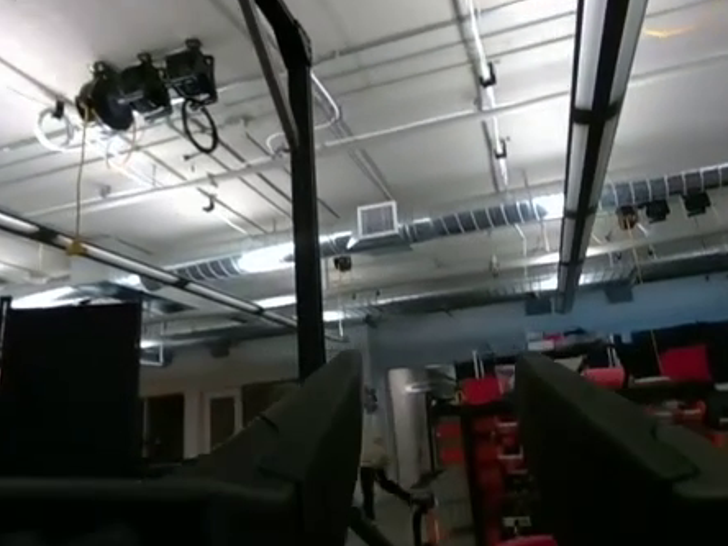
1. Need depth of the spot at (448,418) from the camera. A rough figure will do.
278 centimetres, roughly.
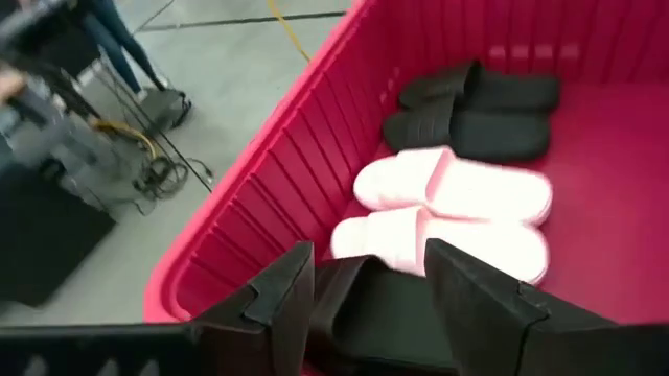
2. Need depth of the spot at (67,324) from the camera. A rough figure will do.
180 centimetres, roughly.
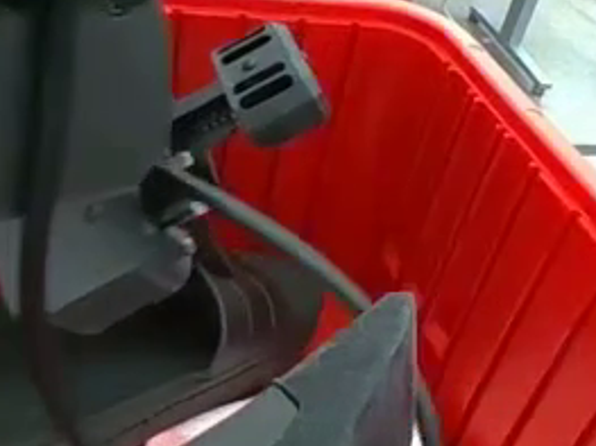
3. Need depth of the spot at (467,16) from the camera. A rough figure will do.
311 centimetres, roughly.
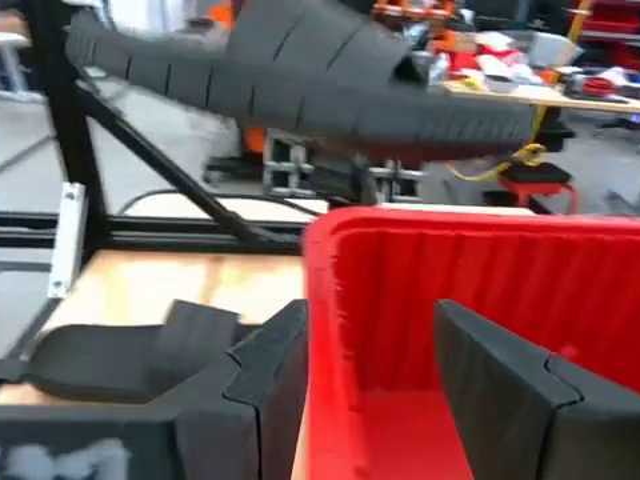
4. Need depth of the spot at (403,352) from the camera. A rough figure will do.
41 centimetres, roughly.
